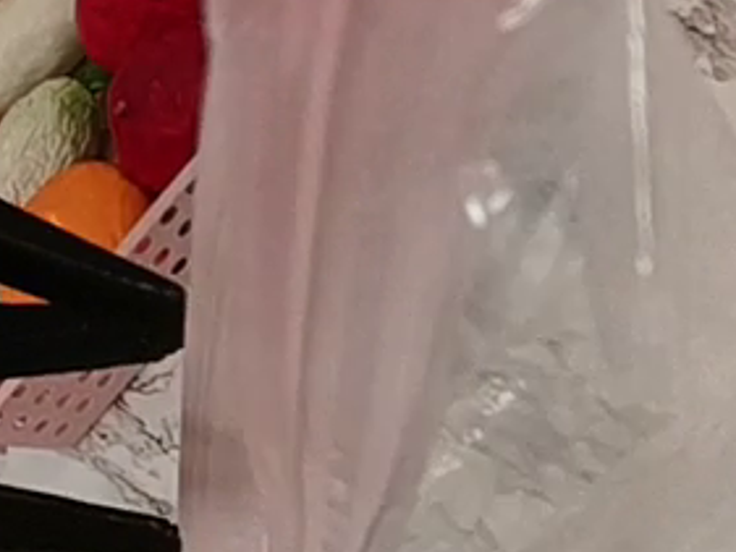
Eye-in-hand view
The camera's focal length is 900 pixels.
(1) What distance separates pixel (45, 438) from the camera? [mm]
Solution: 367 mm.
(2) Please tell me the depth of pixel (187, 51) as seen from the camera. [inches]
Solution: 12.8 in.
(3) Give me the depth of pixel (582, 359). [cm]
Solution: 25.8 cm.
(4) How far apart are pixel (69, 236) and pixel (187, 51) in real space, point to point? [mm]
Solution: 209 mm.
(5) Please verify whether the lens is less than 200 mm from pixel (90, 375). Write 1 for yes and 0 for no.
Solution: 0
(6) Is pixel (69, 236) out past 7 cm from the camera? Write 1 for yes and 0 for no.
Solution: 1
